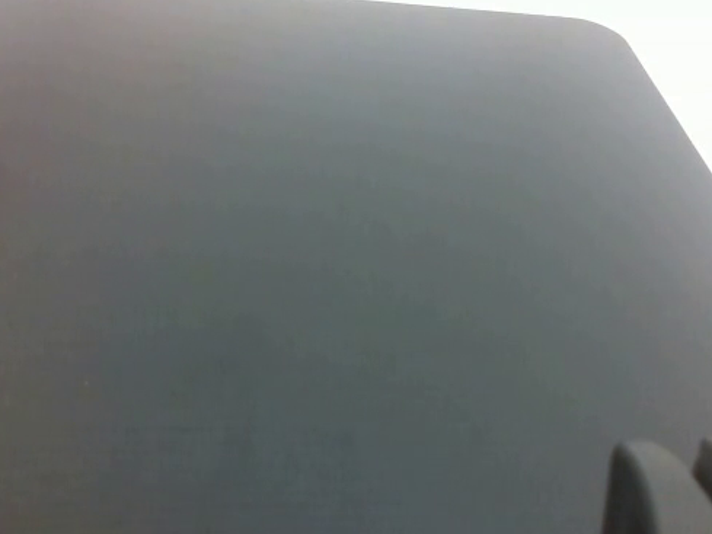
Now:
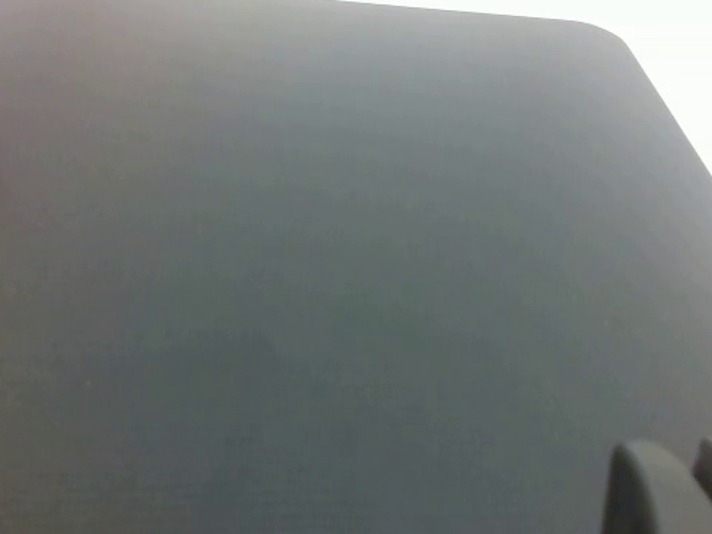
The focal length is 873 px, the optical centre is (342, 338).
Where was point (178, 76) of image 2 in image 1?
[176, 73]
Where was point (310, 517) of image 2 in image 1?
[310, 516]
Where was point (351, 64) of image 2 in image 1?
[350, 61]
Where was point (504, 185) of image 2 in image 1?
[504, 182]
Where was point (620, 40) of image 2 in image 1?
[620, 36]
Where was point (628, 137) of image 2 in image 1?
[628, 134]
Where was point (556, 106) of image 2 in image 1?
[556, 103]
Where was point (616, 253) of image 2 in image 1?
[617, 251]
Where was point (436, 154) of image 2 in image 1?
[435, 151]
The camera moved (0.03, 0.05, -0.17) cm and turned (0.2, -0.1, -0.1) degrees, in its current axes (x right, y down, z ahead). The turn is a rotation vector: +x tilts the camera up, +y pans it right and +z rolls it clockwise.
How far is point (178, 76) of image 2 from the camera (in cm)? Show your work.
Match in image 1: (176, 73)
Lens distortion: small
With the camera's turn undone = (176, 73) rotated by (-0.2, 0.1, 0.1) degrees = (178, 76)
Parallax in x = 178 - 178 = 0 px, too small to triangulate
Depth: about 45.8 cm
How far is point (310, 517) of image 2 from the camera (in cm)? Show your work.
Match in image 1: (310, 516)
Lens distortion: small
With the camera's turn undone = (310, 516) rotated by (-0.2, 0.1, 0.1) degrees = (311, 519)
Parallax in y = 519 - 517 = 2 px, too small to triangulate
Depth: about 26.3 cm
